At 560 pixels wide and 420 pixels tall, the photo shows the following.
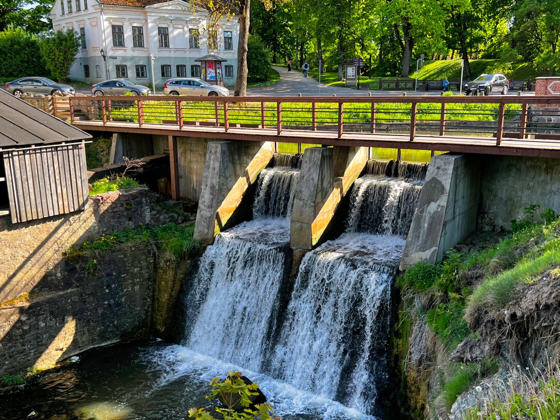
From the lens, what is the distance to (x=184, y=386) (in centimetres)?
1307

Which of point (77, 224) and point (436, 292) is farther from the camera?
point (77, 224)

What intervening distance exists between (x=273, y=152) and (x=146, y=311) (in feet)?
21.3

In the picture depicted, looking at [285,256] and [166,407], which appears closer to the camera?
[166,407]

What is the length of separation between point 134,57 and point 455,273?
37878mm

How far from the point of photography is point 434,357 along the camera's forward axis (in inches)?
399

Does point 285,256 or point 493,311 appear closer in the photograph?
point 493,311

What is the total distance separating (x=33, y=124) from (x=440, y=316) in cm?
1193

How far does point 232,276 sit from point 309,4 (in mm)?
33523

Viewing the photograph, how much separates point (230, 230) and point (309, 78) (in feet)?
121

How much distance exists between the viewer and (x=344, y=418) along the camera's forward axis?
11.3m

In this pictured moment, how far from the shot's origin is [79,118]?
24354mm

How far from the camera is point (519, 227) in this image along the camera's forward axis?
478 inches

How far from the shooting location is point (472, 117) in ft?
60.2

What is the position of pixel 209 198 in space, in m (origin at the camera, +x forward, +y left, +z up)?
(16.67, 2.20, 0.35)

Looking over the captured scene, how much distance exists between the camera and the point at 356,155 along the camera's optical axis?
15212 mm

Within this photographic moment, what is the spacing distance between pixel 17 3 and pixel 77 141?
3810 cm

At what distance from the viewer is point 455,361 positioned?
869 cm

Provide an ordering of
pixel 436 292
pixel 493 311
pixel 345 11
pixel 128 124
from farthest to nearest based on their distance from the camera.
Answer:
pixel 345 11, pixel 128 124, pixel 436 292, pixel 493 311

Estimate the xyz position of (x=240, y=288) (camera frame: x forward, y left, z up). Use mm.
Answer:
(14857, 1110, -2206)

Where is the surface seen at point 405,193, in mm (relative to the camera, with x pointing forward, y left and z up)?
(13904, -3250, 428)

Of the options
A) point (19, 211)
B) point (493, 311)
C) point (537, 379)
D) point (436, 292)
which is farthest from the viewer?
point (19, 211)

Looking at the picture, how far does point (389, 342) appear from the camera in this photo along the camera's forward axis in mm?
11684
